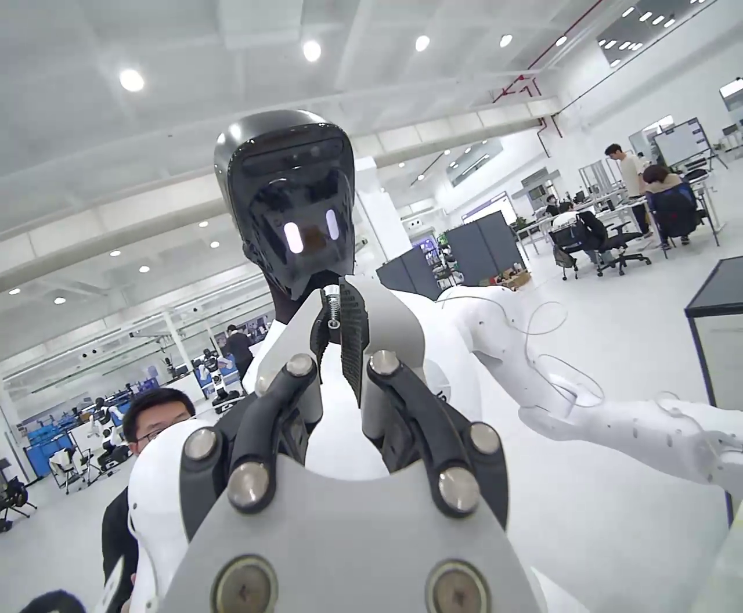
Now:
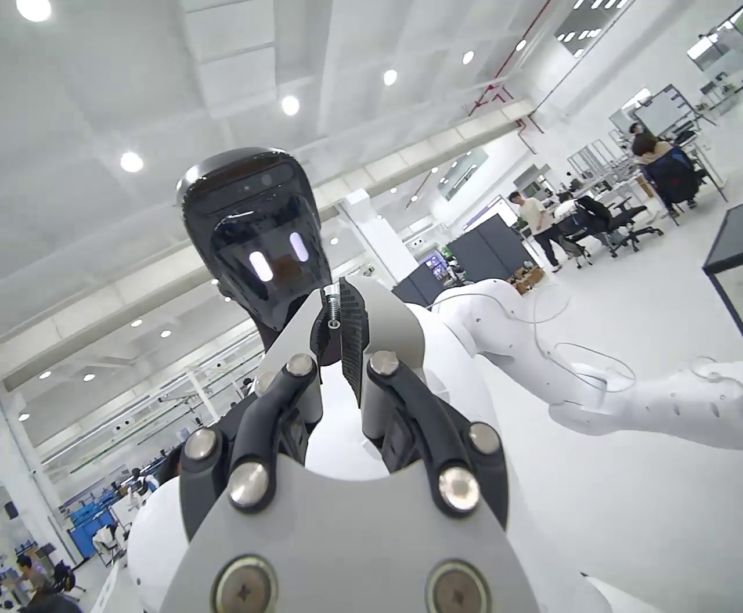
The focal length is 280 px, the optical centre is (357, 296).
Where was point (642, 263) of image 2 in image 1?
[625, 287]
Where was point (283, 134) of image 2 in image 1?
[298, 80]
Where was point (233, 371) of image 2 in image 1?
[209, 318]
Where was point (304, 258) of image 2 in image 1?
[335, 236]
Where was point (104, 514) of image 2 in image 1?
[62, 437]
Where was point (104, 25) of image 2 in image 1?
out of view
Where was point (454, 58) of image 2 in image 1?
[491, 38]
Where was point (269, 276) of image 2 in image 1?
[300, 248]
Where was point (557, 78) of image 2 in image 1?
[588, 84]
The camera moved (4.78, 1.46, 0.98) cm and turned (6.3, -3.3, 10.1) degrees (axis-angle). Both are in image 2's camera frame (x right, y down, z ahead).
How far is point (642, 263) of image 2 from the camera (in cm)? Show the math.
Same point in image 1: (625, 287)
Lens distortion: too large to triangulate
Estimated depth ~ 261.1 cm
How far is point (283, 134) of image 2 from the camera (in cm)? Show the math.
Same point in image 1: (298, 80)
Lens distortion: small
Without the rotation = (298, 80) rotated by (-6.3, 3.3, -10.1) degrees = (287, 139)
Parallax in y = 139 - 134 = 5 px, too small to triangulate
Estimated depth ~ 418.0 cm
